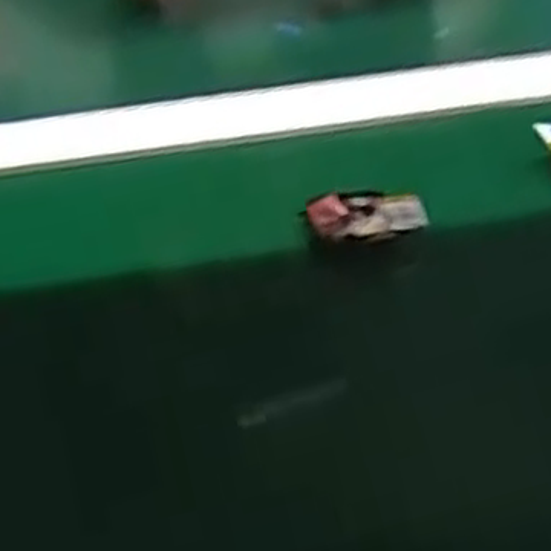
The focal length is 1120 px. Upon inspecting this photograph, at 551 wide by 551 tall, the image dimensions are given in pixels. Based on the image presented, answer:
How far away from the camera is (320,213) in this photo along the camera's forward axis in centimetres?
54.1

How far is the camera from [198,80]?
759 millimetres

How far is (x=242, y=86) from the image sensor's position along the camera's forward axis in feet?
2.489

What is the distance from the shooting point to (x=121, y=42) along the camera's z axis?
753 mm

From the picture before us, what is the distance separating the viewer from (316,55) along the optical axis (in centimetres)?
75.5

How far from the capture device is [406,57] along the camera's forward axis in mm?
761

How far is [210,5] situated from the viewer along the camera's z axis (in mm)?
786
